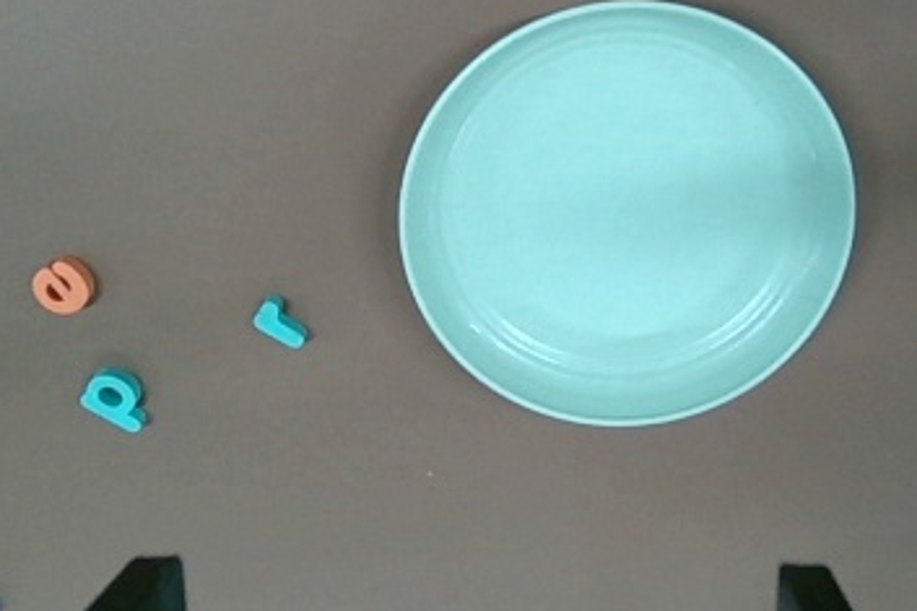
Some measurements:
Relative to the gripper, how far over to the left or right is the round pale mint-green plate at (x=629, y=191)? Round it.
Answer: 0.05 meters right, roughly.
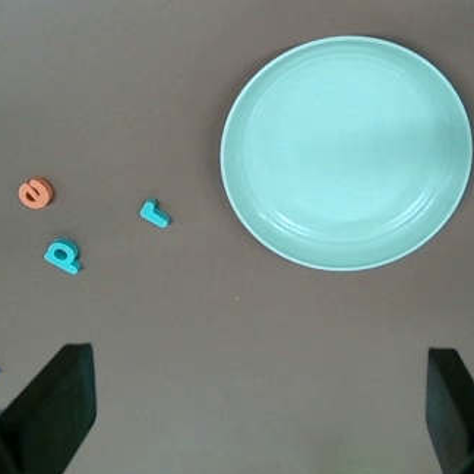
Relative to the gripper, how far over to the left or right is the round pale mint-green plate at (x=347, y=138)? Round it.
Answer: 0.05 meters right, roughly.
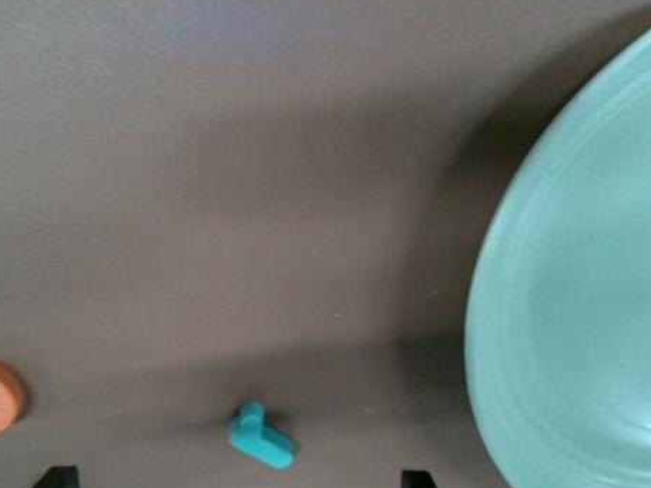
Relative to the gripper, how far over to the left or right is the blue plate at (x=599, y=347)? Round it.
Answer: 0.12 meters right, roughly.
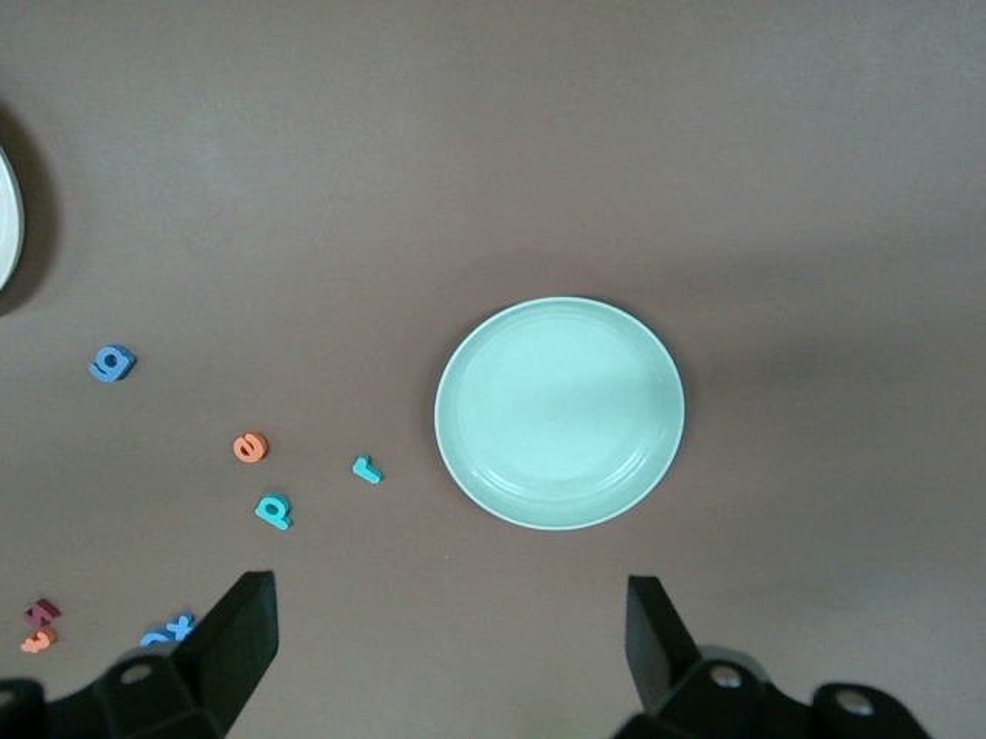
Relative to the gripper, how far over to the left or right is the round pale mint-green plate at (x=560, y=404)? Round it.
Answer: 0.07 meters right, roughly.
